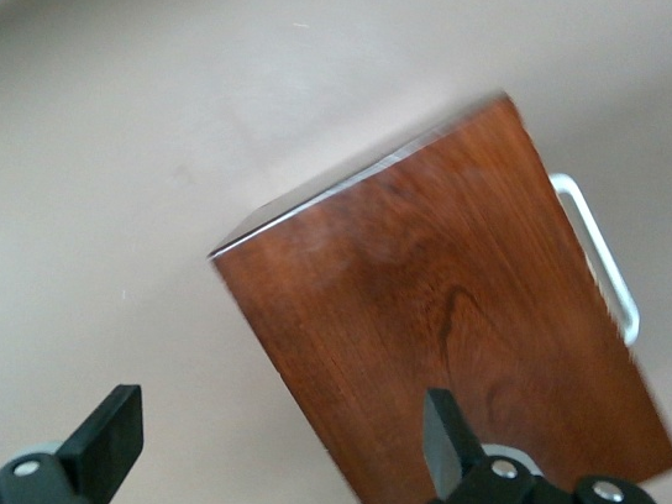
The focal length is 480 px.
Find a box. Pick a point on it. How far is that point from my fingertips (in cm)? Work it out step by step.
Where the fingertips would meet: at (285, 398), depth ≈ 16.4 cm
Box: at (447, 310), depth ≈ 37.3 cm
Ahead = object depth - fingertip depth = 37.3 - 16.4 = 20.9 cm
Right of the fingertips ≈ 11.4 cm
Down from the fingertips ≈ 1.0 cm
Total distance = √(ahead² + right² + down²) = √(20.9² + 11.4² + 1.0²) = 23.8 cm
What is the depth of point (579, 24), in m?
0.525
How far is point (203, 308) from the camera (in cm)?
60.4
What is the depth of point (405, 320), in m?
0.376
